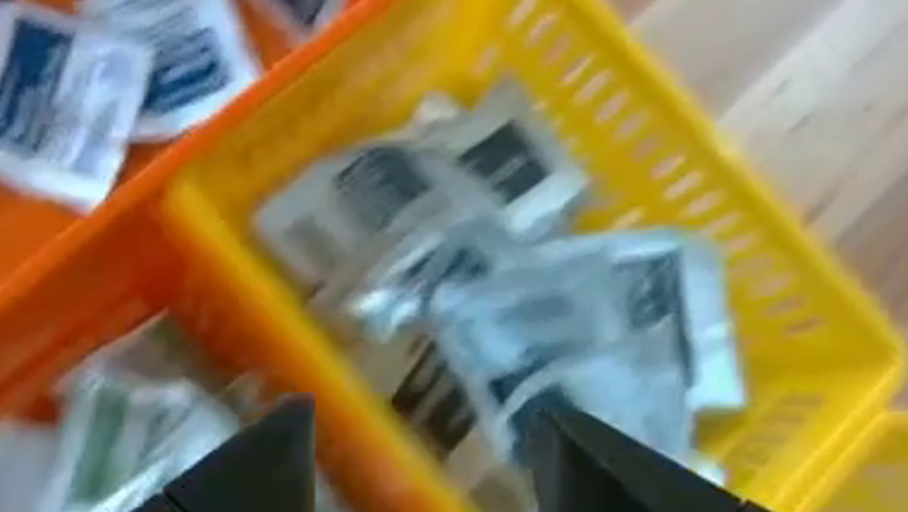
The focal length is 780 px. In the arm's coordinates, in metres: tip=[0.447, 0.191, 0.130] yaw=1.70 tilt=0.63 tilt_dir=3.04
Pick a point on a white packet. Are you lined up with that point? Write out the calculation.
White packet: pixel (37, 128)
Where the gripper would land if it went straight down: (355, 477)
Offset right in the picture ≈ -0.087 m
Offset up in the picture ≈ 0.098 m
Picture right, in the arm's axes = (cos(yaw), sin(yaw)) = (cos(1.70), sin(1.70)) = (-0.129, 0.992)
Picture up, in the arm's axes = (-sin(yaw), cos(yaw)) = (-0.992, -0.129)
Move = offset right × picture right + offset up × picture up = -0.087 × (-0.129, 0.992) + 0.098 × (-0.992, -0.129) = (-0.086, -0.099) m
New position = tip + move = (0.447, 0.191) + (-0.086, -0.099) = (0.361, 0.092) m
Distance to move = √((-0.086)² + (-0.099)²) = 0.131 m
Lined up (within 0.02 m)? 0.131 ≥ 0.02, so no
